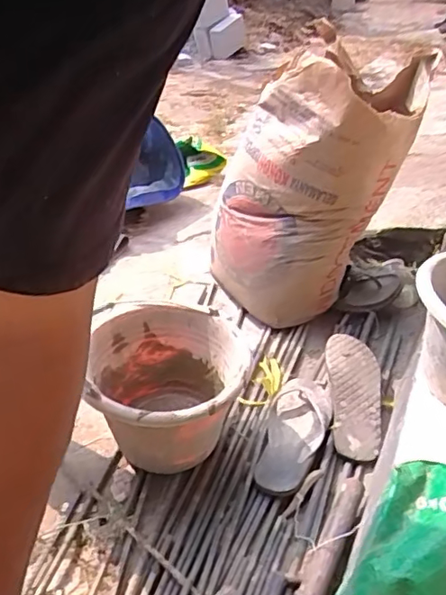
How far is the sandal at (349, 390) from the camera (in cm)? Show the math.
Edges: (349, 335), (362, 462)
Actual span ≈ 23.7 cm
Apparent span = √((362 - 349)² + (462 - 335)²) = 128 px
Focal length ≈ 570 px
Distance = focal length · actual span / apparent span = 570 · 23.7 / 128 = 105.5 cm
